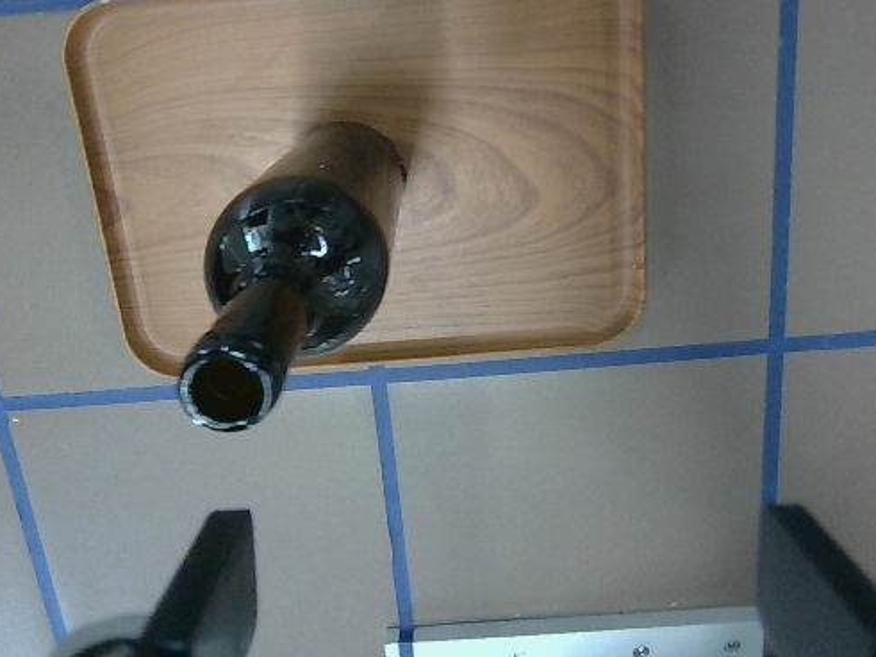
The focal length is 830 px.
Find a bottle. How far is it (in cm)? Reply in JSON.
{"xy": [298, 247], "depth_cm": 30.2}
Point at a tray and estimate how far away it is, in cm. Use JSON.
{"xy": [496, 68], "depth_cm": 45.0}
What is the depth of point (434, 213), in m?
0.48
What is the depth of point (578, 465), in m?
0.53
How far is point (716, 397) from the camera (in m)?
0.51
